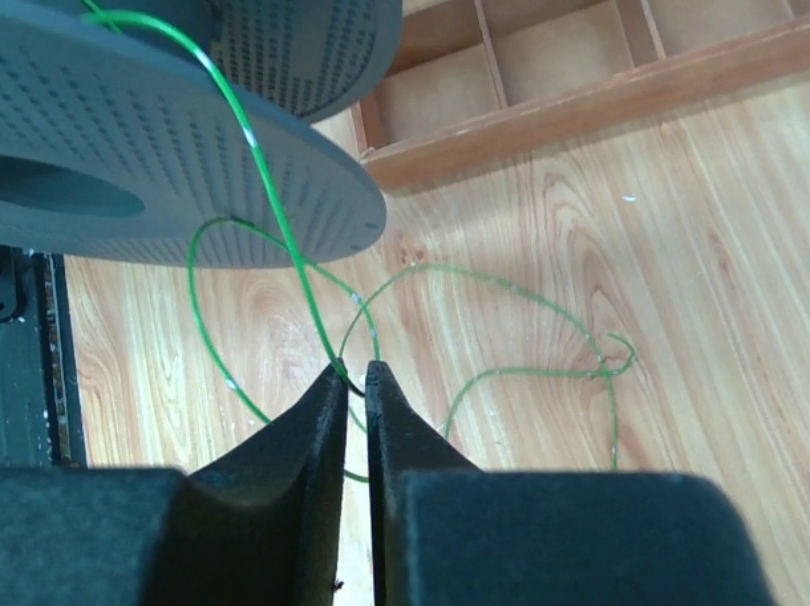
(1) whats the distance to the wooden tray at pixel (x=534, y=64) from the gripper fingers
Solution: 295 mm
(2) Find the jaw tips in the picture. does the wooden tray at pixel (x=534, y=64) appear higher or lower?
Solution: higher
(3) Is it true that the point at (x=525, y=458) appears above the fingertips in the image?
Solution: no
